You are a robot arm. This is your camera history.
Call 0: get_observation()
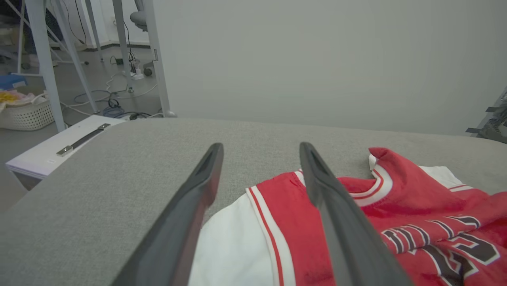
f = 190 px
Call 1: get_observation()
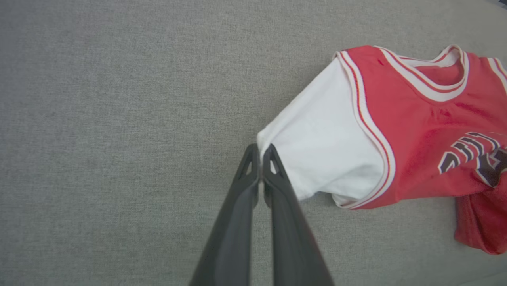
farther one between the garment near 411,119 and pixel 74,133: The garment near 411,119.
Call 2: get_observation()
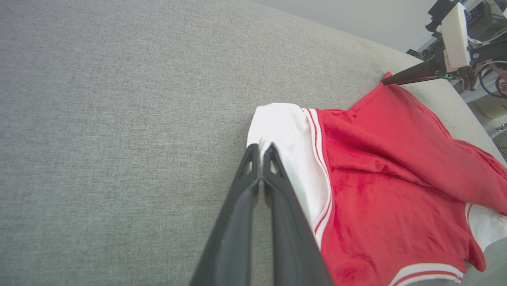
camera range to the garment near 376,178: 215 mm.
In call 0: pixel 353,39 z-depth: 552 mm.
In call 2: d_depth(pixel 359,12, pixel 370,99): 318 mm.
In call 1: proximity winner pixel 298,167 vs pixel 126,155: Pixel 298,167.
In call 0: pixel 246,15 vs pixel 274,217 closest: Pixel 274,217.
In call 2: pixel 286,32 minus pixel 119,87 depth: 138 mm.
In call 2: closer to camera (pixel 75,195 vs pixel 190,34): Pixel 75,195.
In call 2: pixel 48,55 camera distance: 160 mm.
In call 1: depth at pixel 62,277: 138 mm.
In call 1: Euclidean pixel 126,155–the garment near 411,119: 266 mm.
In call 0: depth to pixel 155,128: 404 mm.
